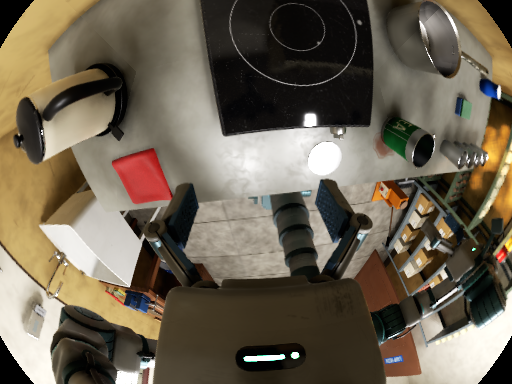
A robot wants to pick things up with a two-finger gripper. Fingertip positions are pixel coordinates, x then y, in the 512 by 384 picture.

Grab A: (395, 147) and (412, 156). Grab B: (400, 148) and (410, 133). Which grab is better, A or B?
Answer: A

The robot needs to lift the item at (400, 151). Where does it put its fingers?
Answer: [[401, 159], [417, 123]]

